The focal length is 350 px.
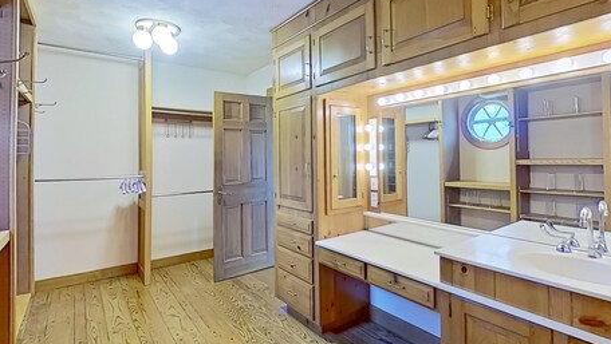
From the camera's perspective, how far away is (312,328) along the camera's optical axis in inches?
105

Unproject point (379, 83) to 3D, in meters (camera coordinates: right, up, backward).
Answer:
(0.47, 0.57, -2.22)

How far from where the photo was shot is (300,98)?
8.62ft

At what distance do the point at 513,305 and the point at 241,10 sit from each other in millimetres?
2407

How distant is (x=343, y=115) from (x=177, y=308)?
2.13 meters

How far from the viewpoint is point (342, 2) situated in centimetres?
221

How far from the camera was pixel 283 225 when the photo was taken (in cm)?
290

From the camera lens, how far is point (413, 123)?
2.42 m

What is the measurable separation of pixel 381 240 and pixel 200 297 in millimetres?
1810

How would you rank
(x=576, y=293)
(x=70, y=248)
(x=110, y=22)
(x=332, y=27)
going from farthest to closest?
(x=70, y=248), (x=110, y=22), (x=332, y=27), (x=576, y=293)

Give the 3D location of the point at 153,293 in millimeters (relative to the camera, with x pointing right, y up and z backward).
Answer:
(-1426, -1129, -3348)

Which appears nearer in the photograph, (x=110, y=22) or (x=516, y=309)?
(x=516, y=309)

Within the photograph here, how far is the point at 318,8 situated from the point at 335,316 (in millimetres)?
2216

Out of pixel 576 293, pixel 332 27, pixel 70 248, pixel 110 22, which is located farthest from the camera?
pixel 70 248

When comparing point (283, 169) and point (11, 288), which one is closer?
point (11, 288)

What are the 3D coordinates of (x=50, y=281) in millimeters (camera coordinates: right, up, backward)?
(-2484, -1057, -3454)

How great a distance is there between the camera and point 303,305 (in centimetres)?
269

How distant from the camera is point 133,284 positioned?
3.60 meters

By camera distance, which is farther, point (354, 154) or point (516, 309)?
point (354, 154)

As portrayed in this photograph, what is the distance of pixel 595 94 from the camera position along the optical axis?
1.61m

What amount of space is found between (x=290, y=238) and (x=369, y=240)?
2.16 feet

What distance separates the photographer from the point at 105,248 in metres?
3.73

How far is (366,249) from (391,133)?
881mm
